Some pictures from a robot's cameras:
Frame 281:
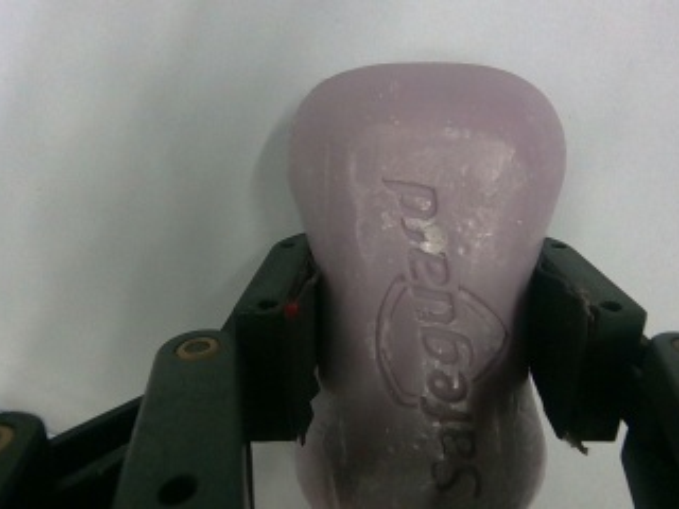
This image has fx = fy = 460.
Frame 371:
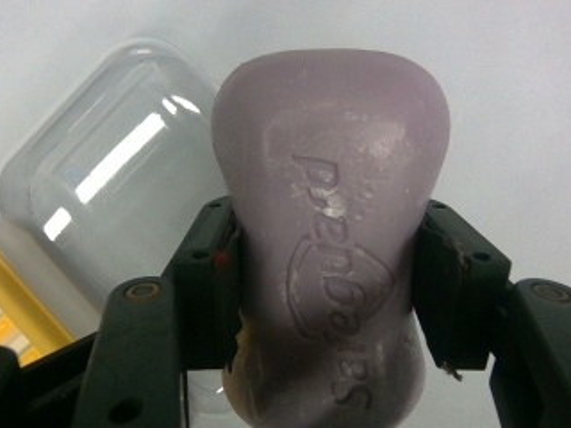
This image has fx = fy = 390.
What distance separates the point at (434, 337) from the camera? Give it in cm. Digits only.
8.1
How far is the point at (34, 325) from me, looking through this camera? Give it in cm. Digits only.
13.2
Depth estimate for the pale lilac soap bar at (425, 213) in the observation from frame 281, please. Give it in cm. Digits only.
7.6
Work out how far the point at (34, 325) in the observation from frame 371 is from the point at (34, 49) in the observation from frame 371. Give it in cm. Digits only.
10.9
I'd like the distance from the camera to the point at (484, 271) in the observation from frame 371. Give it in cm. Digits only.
7.1
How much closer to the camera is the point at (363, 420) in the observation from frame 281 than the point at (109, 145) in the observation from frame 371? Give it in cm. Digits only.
7.7
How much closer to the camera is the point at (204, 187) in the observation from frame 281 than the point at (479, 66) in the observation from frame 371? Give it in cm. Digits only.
4.3
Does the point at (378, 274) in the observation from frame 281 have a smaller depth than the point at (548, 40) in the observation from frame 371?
yep
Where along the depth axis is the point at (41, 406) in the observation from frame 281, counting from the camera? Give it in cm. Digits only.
11.9
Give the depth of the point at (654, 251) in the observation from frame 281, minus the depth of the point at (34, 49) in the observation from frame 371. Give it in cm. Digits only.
-5.4
